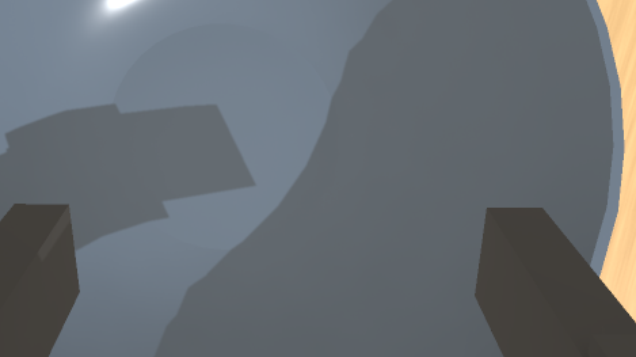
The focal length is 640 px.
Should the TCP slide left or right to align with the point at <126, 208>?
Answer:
Left.
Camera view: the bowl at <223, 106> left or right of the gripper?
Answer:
Left.
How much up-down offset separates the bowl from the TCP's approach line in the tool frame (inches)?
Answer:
0.3 in up relative to the gripper axis.
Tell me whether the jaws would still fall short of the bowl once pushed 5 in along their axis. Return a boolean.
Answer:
False
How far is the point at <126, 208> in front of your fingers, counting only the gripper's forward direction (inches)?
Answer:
The point at <126, 208> is 2.0 in ahead.
